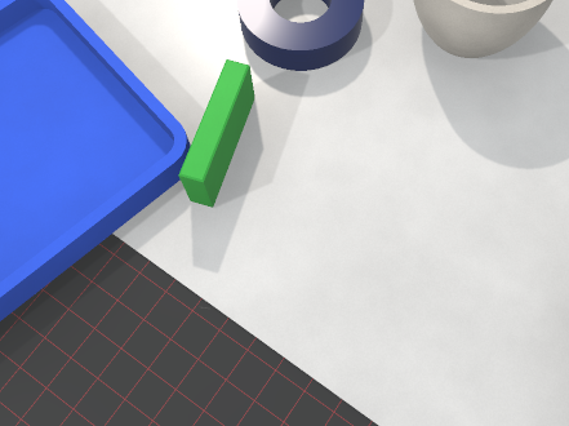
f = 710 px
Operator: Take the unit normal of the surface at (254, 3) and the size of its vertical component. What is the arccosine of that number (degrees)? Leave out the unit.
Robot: 0
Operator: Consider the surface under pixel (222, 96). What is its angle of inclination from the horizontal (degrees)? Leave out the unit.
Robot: 0
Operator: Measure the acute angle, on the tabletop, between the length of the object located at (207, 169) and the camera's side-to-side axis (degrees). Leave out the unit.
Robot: 72
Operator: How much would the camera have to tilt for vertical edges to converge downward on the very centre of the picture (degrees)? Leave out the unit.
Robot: 20
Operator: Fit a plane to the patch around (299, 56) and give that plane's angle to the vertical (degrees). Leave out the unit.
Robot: 2
